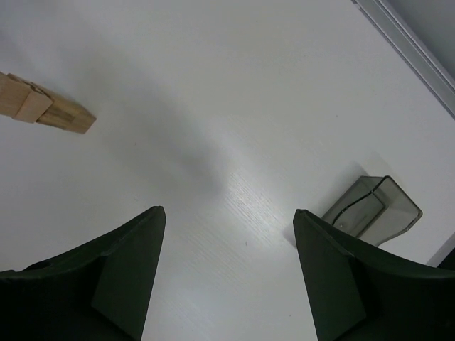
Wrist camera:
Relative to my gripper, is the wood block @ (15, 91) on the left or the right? Left.
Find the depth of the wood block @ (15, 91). 22.9 cm.
